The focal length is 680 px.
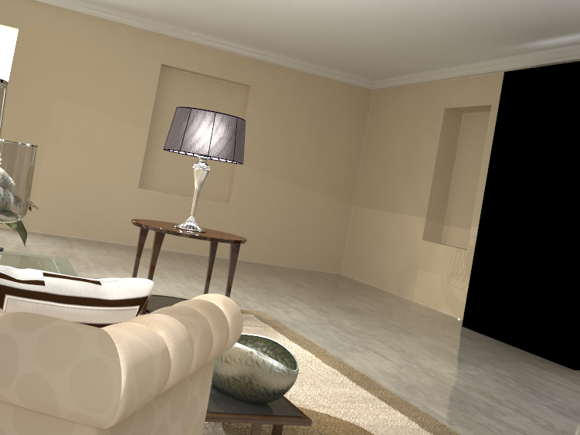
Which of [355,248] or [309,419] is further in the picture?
[355,248]

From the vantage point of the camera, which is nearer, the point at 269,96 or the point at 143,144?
the point at 143,144

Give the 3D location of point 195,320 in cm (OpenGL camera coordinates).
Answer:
(-18, -19, -128)

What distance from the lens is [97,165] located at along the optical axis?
6968mm

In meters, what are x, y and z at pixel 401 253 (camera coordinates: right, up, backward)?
(1.16, -0.36, -7.14)

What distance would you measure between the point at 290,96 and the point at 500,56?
2525 millimetres

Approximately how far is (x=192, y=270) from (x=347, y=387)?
10.7 feet

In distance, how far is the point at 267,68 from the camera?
7.60m

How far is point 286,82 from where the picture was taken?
771 centimetres

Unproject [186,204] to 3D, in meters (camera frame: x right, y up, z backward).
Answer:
(-1.12, 0.14, -7.39)

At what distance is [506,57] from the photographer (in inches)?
238

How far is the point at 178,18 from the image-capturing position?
6.74 m

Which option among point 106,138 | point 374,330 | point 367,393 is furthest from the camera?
point 106,138

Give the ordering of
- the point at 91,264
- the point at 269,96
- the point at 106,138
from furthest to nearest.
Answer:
the point at 269,96, the point at 106,138, the point at 91,264

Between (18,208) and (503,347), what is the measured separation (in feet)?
12.6

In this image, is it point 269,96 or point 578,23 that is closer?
point 578,23

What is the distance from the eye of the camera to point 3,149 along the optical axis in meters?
2.23

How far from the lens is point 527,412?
3.30m

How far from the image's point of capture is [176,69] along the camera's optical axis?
7334mm

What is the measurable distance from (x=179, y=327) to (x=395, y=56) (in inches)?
236

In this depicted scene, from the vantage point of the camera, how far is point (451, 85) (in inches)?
266

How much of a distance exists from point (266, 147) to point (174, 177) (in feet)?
3.55

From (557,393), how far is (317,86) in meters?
4.86
